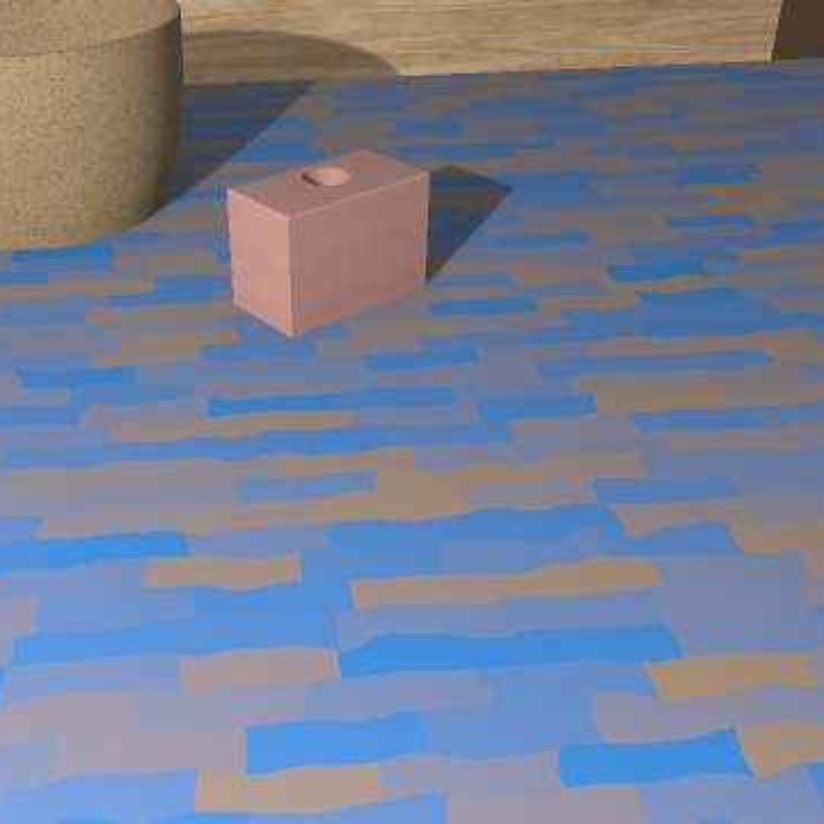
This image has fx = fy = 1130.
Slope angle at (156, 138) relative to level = 81 degrees
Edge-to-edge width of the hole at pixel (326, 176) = 18 millimetres
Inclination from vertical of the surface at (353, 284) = 0 degrees
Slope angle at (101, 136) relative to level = 84 degrees
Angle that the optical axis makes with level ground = 32 degrees
